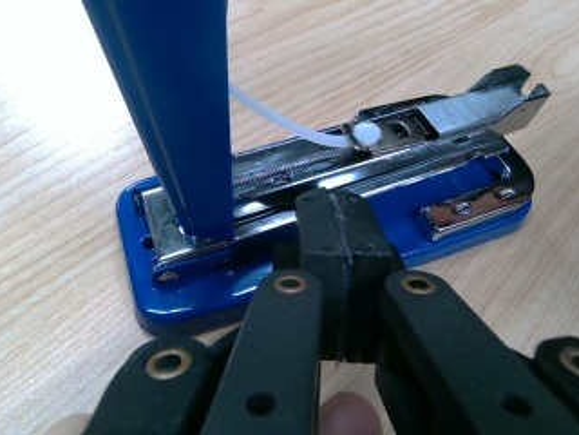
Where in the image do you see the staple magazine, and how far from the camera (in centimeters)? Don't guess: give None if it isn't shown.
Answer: (413,136), 11.6 cm
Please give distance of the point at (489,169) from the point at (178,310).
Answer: ~10.7 cm
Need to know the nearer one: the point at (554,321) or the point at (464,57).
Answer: the point at (554,321)
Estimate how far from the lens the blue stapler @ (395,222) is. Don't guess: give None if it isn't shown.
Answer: ~12.0 cm
